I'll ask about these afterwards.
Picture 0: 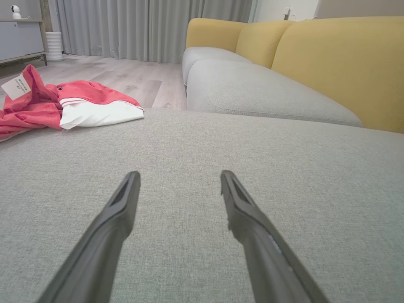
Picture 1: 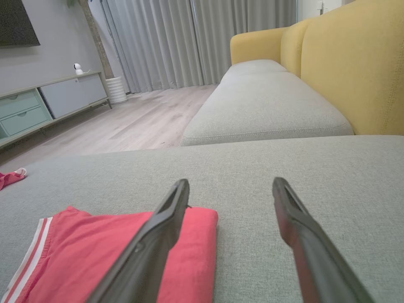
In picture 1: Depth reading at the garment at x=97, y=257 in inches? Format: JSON {"value_in": 8.1}
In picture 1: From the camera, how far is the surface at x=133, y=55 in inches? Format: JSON {"value_in": 154.1}
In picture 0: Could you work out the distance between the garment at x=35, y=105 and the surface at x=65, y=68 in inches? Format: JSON {"value_in": 105.5}
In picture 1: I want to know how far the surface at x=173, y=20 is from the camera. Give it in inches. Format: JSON {"value_in": 138.2}
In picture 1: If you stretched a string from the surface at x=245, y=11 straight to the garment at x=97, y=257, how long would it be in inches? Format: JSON {"value_in": 150.2}
